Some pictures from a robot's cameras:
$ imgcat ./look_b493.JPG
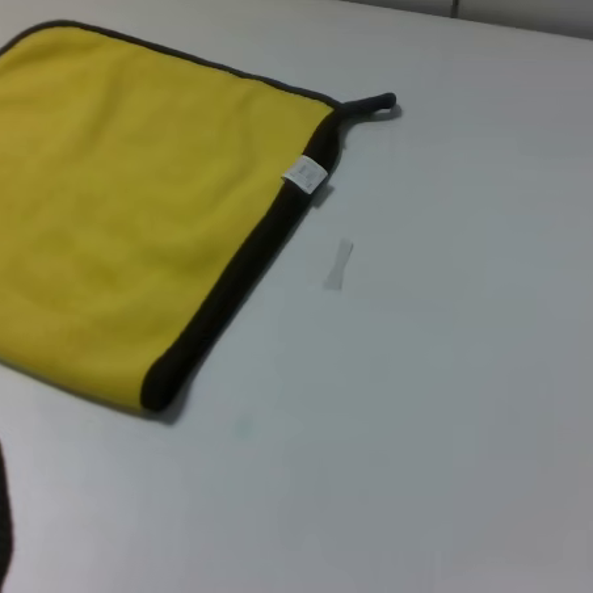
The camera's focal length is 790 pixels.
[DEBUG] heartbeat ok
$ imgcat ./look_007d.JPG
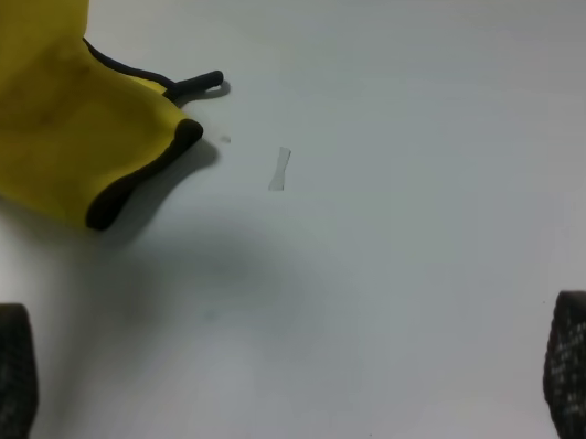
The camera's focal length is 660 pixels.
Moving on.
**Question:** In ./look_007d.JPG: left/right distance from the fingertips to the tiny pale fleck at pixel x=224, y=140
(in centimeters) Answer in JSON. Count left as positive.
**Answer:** {"left_cm": 3}

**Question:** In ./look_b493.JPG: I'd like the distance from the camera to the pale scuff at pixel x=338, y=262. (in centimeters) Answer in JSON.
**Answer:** {"result_cm": 48}

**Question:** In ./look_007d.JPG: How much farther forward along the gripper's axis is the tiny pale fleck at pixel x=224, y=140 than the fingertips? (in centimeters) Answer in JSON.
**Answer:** {"result_cm": 38}

